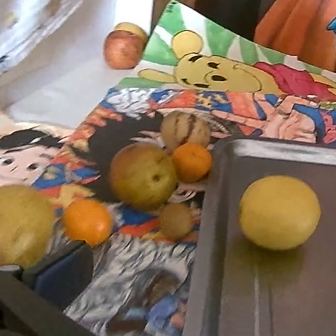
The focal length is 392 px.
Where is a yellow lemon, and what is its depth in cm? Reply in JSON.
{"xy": [279, 212], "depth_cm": 26.8}
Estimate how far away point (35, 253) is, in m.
0.214
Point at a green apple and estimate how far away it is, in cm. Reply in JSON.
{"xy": [143, 177], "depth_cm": 27.9}
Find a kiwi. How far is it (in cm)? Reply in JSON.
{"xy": [176, 220], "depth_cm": 27.9}
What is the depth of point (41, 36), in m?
0.421
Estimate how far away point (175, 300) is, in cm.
22.9
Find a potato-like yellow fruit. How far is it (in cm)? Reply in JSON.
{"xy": [13, 229], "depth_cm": 20.4}
